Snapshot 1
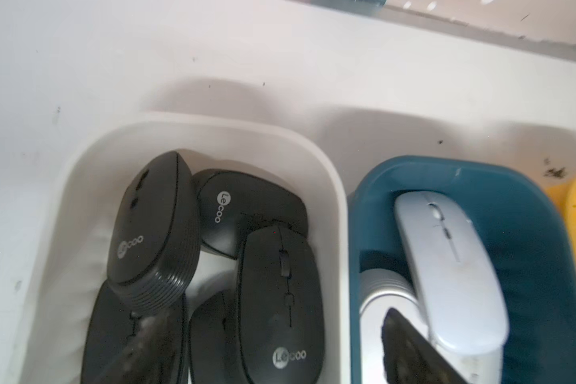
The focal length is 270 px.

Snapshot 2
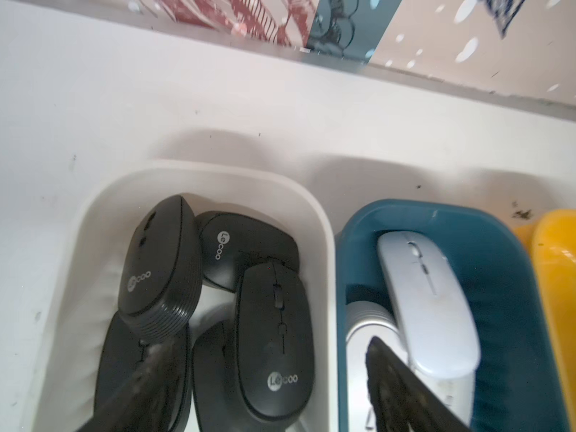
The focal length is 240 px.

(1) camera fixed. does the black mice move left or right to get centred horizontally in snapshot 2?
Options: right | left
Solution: right
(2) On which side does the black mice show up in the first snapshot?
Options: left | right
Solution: left
